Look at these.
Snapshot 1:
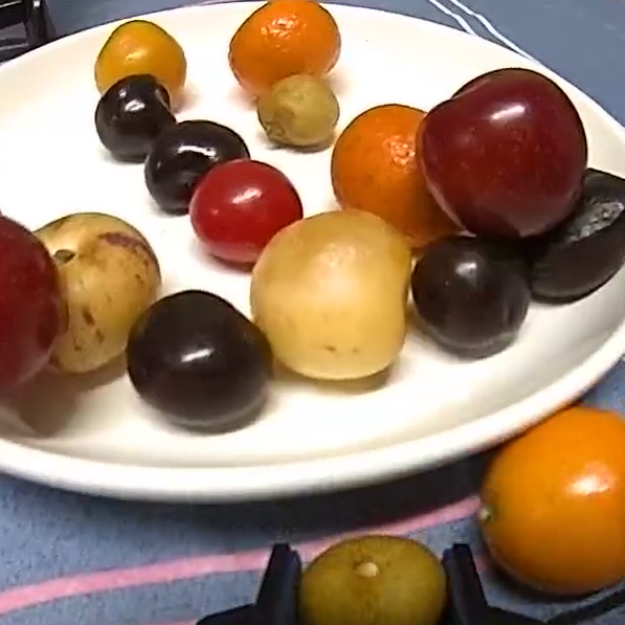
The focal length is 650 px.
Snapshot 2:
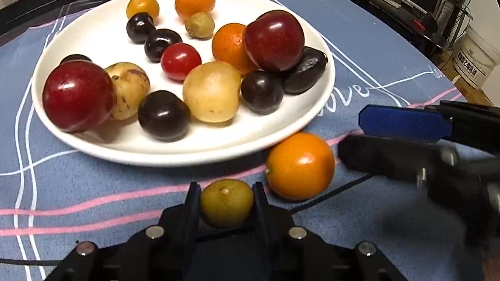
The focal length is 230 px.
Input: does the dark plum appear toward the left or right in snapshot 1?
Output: left
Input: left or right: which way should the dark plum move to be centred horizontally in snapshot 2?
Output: right
